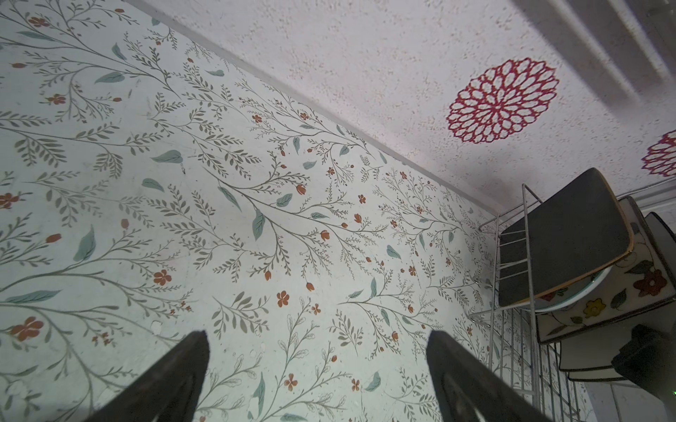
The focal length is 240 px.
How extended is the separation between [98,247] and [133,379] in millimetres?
115

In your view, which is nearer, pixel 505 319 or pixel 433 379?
pixel 433 379

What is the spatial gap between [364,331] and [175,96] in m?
0.392

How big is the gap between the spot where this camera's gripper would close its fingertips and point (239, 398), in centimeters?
19.2

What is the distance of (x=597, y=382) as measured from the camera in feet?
1.347

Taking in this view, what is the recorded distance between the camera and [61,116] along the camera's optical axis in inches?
9.85

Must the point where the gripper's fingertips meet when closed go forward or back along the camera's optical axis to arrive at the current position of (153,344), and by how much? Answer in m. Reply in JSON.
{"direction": "forward", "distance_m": 0.119}

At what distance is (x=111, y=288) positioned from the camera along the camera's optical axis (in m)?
0.215

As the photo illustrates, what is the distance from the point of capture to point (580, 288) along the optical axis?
0.354m

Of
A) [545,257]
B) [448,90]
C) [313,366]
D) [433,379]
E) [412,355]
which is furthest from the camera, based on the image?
[448,90]

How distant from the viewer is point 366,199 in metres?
0.419

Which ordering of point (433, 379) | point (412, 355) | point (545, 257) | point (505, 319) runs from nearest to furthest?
1. point (433, 379)
2. point (412, 355)
3. point (545, 257)
4. point (505, 319)

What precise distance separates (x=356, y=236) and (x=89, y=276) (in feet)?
1.019

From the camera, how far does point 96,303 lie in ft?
0.676

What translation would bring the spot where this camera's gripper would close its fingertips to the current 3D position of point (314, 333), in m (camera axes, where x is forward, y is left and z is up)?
(0.190, 0.004, -0.088)

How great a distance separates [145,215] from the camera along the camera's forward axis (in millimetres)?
250

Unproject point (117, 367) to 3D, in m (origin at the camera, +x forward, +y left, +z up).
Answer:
(0.197, 0.167, -0.123)

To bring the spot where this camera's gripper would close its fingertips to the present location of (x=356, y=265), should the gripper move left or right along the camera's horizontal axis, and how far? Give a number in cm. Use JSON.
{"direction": "right", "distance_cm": 5.7}

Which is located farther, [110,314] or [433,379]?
[110,314]

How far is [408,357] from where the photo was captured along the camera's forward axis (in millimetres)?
332

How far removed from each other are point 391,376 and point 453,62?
470mm

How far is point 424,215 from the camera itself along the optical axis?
48.2 centimetres

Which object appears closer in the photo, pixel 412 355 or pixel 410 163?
pixel 412 355

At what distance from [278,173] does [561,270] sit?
1.429 feet

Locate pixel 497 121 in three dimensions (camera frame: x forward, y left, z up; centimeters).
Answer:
(47.9, -36.4, 16.7)

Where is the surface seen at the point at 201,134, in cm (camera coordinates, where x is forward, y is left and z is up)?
(31.8, 15.6, 9.4)

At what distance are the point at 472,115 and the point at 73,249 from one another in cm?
62.9
